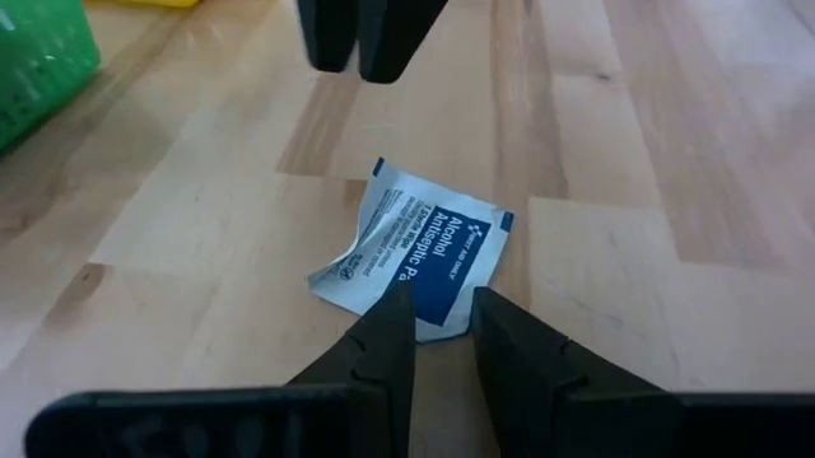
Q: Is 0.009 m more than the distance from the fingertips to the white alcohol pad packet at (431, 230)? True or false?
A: false
